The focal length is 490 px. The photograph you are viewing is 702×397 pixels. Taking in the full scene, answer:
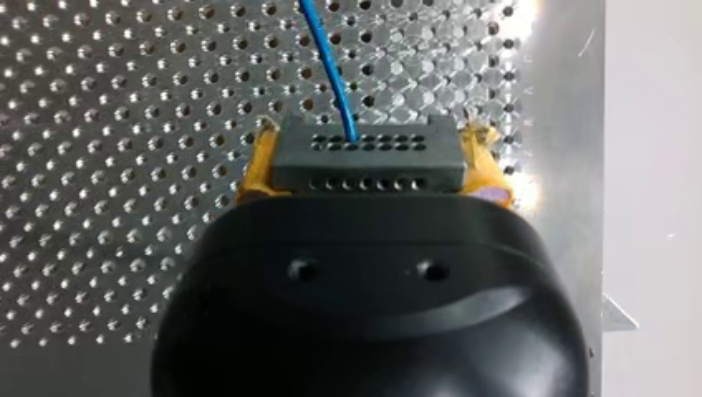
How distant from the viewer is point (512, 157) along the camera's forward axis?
1.070ft

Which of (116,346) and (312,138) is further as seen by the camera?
(116,346)

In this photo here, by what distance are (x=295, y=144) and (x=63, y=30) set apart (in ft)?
0.903

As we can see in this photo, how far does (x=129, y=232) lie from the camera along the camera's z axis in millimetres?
334

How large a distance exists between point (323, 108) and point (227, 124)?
0.064m

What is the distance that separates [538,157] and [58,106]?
12.41 inches

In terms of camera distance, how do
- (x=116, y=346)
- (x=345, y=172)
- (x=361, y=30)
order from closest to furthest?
(x=345, y=172), (x=361, y=30), (x=116, y=346)

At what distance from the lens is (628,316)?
35.4cm

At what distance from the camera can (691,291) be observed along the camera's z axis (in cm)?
35.1

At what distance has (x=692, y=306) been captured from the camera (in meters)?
0.353

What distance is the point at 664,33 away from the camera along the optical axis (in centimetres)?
32.2

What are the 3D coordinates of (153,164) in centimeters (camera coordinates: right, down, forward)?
(-13.0, -2.6, 32.8)

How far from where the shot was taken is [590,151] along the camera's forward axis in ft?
1.067

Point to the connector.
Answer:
[365,154]

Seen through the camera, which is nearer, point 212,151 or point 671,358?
point 212,151

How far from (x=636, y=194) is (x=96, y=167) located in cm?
36.2

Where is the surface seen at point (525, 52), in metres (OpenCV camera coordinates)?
(0.112, -0.097, 0.318)

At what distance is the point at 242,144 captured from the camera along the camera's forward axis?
12.83 inches
